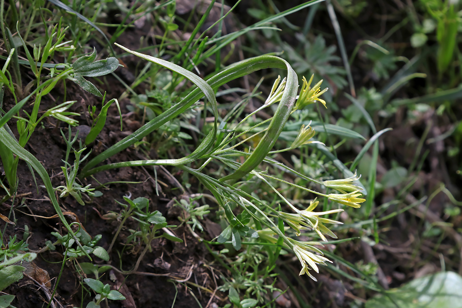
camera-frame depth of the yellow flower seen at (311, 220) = 182 mm
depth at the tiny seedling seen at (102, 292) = 176 mm
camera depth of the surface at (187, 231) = 231 mm
